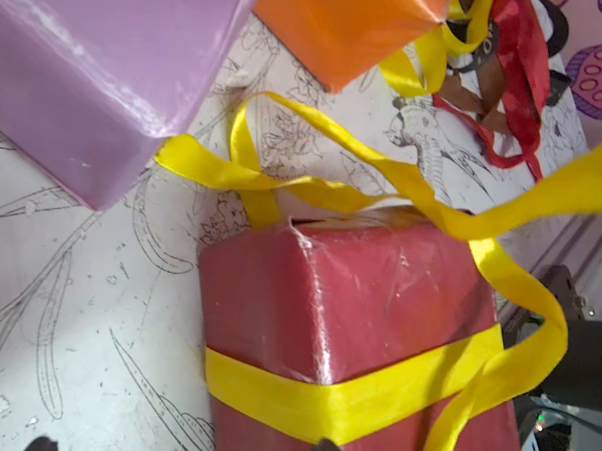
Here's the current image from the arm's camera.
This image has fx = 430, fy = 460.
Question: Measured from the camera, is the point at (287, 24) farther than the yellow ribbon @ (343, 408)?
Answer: yes

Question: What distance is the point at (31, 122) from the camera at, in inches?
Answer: I'd estimate 5.2 in.

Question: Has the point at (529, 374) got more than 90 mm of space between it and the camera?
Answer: yes

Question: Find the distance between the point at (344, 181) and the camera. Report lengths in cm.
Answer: Its depth is about 29.8 cm.

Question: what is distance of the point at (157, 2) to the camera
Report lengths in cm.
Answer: About 12.4 cm.

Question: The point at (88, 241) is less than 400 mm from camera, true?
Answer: yes

